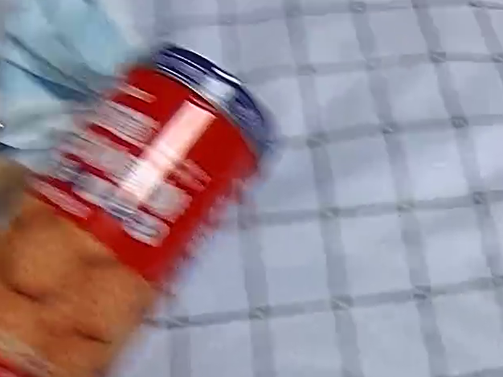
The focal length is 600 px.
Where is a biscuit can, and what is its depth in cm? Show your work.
Position in the image: (130, 192)
Edge pixels: (25, 192), (161, 292)
Span in pixels = √((161 − 25)² + (292 − 192)²) = 169 px
Actual span ≈ 5.9 cm
Depth = focal length × actual span ÷ span in pixels = 600 × 5.9 ÷ 169 = 20.9 cm
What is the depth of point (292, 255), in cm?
24.9
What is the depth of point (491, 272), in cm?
24.0
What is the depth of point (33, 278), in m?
0.186
